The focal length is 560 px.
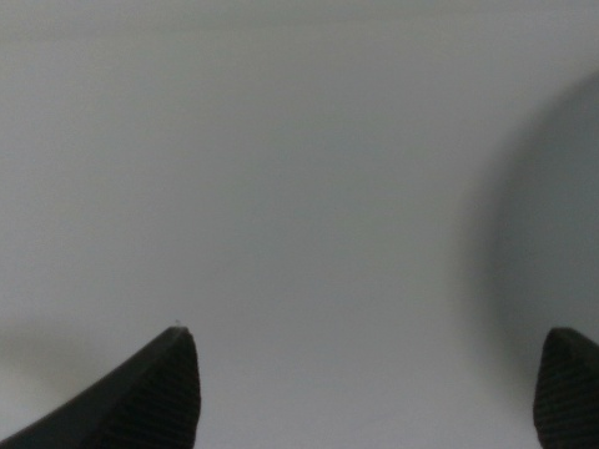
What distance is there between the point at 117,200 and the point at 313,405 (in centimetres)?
16.3

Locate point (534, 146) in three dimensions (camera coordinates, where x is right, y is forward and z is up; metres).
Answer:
(0.119, 0.279, 0.039)

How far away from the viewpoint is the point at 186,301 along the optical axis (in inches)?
12.66

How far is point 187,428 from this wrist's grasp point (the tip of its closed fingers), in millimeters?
37

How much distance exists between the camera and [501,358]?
0.276 metres

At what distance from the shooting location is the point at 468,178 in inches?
11.28

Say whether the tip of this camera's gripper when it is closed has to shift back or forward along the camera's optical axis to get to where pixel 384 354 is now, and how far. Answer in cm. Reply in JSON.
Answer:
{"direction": "forward", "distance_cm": 17.3}

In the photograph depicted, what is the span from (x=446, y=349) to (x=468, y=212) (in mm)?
71

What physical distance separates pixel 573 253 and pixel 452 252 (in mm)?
58

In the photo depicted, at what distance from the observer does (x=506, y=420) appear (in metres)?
0.274

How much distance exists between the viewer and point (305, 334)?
30.3cm

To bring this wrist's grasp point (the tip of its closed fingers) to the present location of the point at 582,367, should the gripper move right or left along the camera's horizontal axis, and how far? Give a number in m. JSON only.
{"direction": "right", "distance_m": 0.035}

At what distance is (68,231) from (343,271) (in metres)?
0.169

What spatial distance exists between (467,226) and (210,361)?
15.7cm

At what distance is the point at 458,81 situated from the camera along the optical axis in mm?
294

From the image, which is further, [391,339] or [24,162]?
[24,162]

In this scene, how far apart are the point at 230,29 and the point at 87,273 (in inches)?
6.47

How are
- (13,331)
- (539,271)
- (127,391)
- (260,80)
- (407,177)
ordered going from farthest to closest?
(13,331) → (260,80) → (407,177) → (539,271) → (127,391)

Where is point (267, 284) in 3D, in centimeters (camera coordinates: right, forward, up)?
(-1.7, 31.0, -3.3)

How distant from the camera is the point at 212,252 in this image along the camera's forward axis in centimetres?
31.9

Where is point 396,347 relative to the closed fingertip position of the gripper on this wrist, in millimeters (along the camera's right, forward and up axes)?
(36, 172, -32)

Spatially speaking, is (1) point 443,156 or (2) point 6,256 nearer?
(1) point 443,156

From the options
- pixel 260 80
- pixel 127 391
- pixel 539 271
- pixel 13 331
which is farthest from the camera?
pixel 13 331

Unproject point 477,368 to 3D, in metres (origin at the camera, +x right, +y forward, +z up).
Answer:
(0.089, 0.279, -0.072)

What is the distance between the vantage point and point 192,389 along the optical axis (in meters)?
0.118

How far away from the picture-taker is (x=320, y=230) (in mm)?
304
